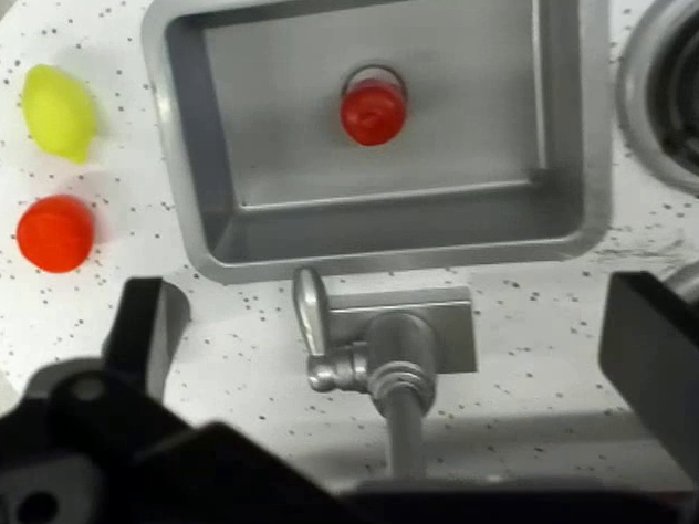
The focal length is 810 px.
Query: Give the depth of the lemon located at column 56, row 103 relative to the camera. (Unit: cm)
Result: 45.2
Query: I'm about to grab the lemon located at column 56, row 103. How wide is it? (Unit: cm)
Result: 4.4
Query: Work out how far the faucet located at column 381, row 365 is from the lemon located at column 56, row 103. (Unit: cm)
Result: 23.0
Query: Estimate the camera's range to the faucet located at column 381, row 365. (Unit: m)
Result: 0.441
